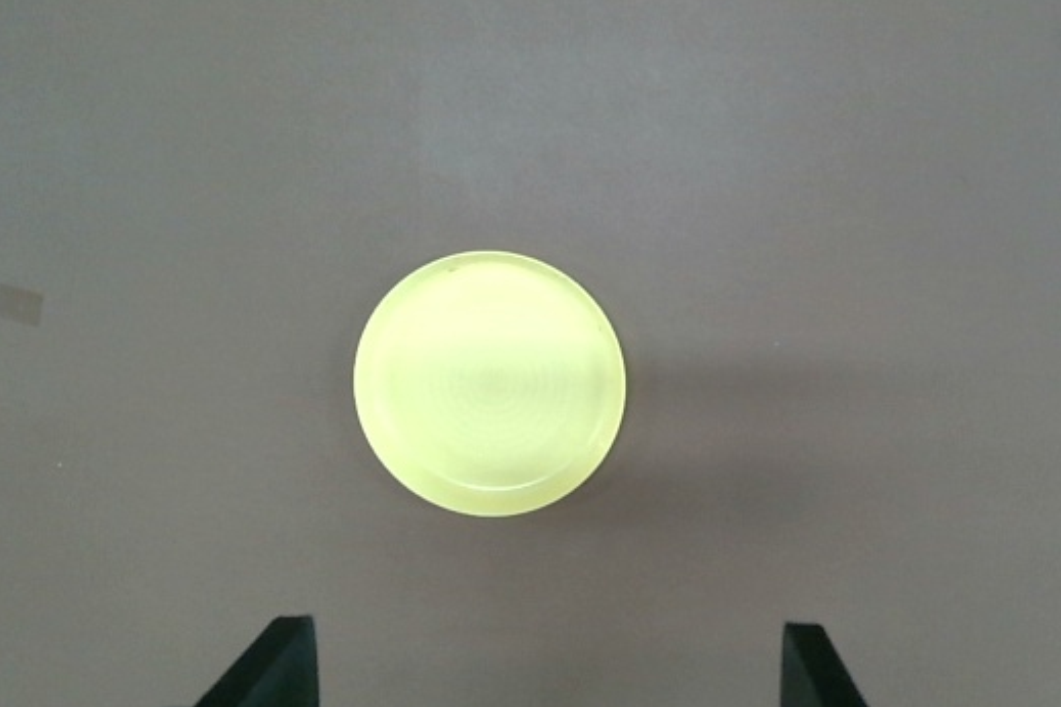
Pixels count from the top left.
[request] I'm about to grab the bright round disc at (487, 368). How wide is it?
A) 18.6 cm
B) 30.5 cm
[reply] A)
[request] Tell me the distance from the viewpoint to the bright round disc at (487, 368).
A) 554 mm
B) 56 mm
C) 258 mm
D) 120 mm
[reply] A)
